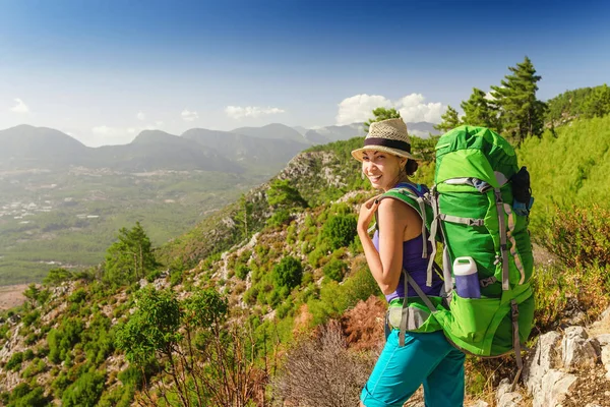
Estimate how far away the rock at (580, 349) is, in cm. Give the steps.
Opposite edges: (580, 326), (580, 366)
True span ≈ 28.9 cm
Span in the image = 366 − 326 = 40 px
Focal length ≈ 310 px
Distance = focal length × true span / span in the image = 310 × 28.9 / 40 = 224.0 cm
